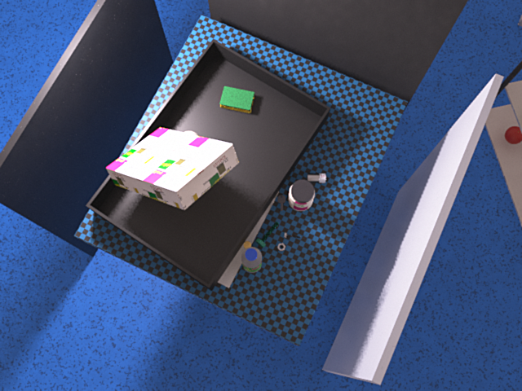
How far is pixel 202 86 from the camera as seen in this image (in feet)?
5.592

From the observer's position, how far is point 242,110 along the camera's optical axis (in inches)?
65.70

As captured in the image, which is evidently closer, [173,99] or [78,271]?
[173,99]

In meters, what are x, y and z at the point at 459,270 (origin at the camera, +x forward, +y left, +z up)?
(2.324, -0.805, -0.306)

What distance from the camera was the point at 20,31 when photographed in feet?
8.613

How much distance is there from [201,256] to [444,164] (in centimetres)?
70.6

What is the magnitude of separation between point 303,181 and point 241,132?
0.261 m

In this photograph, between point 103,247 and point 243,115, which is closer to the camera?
point 103,247

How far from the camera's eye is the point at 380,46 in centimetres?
161.1

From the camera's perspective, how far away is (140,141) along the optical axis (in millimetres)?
1598

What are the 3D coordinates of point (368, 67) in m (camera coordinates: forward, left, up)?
(1.740, -0.325, 0.390)

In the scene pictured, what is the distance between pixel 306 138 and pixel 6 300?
144.2cm

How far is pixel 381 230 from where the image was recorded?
237.0cm

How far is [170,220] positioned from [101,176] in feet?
1.912

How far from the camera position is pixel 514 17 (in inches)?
103.84

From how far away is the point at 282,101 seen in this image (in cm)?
169.1

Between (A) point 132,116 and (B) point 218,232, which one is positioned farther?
(A) point 132,116

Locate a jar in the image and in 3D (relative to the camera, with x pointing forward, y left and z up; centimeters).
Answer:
(301, 195), at (151.8, -10.7, 0.1)

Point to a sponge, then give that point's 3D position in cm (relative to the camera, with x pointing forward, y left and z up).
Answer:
(236, 99), at (166.5, 7.0, 27.8)
